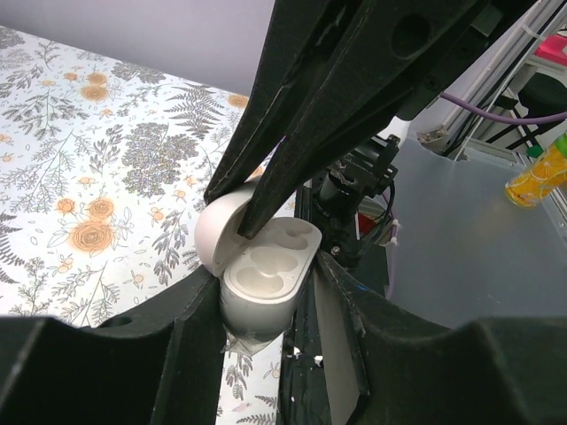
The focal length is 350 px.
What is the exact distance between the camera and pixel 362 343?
0.206 feet

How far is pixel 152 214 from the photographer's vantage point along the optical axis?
43.6 centimetres

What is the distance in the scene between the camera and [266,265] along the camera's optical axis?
0.12 m

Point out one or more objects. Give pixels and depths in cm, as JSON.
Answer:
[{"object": "charging case", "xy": [266, 283], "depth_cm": 10.9}]

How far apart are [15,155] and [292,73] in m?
0.48

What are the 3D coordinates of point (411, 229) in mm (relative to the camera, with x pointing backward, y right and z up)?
(-547, 213, -22)

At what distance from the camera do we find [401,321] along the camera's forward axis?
74 millimetres

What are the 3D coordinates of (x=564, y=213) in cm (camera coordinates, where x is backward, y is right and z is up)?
(-69.0, 57.9, 0.4)

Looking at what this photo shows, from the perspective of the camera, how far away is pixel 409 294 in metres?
0.47

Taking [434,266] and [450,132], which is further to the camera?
[450,132]

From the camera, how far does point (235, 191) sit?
116 millimetres

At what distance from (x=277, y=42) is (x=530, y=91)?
6.284 feet

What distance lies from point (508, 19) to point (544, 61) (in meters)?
1.36

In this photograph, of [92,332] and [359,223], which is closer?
[92,332]

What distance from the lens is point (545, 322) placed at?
34mm

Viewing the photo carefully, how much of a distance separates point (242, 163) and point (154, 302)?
49 millimetres

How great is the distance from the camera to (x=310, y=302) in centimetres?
42.0

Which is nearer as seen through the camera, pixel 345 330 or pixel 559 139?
pixel 345 330
